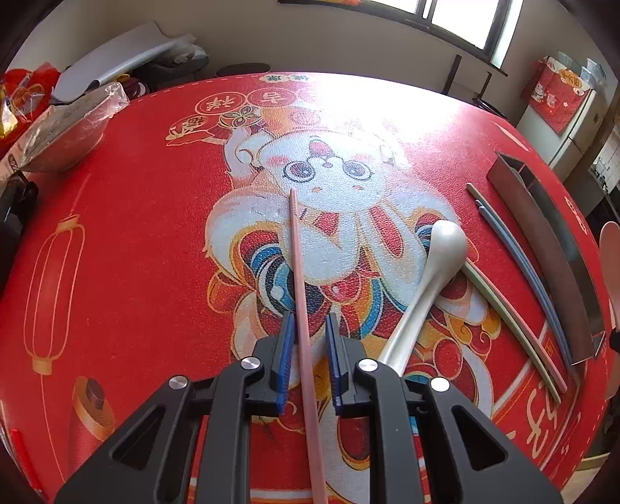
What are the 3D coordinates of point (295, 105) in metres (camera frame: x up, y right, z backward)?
(0.199, -0.016, -0.266)

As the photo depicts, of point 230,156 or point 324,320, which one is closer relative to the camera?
point 324,320

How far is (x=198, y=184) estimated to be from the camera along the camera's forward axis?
0.178m

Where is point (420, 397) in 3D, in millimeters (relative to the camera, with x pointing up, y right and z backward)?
(-46, 37, -63)

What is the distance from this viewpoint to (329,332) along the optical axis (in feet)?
0.350

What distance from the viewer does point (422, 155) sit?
0.773ft

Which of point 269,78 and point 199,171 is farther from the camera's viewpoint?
point 269,78

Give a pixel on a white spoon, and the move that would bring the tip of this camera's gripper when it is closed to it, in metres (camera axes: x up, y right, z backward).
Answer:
[433,279], offset (0.021, 0.083, -0.011)

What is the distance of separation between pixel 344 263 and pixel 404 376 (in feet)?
0.265

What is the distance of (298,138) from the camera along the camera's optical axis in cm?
22.2

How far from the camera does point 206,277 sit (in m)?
0.139

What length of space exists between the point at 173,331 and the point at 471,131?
0.519 metres

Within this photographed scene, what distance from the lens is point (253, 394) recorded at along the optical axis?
0.220ft

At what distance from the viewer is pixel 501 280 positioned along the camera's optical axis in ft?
0.525

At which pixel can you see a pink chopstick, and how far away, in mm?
(298, 267), 145 mm

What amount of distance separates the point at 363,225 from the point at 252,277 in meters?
0.087

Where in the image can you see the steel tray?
[542, 240]

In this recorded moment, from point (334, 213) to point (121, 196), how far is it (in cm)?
19.5

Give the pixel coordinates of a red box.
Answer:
[558,97]

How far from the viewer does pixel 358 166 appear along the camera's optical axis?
207 mm
